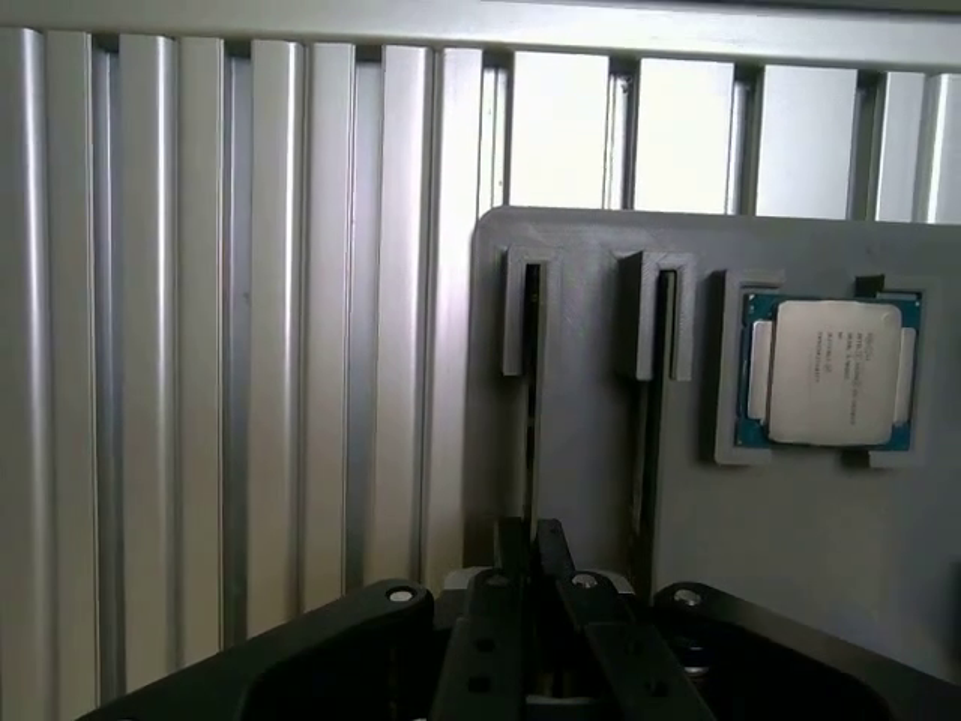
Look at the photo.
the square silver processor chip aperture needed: 3.8 centimeters
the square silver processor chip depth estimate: 16.9 centimeters
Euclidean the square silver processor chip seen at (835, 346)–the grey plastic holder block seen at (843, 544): 6.7 centimeters
